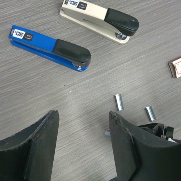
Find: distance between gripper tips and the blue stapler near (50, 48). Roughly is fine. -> 154 mm
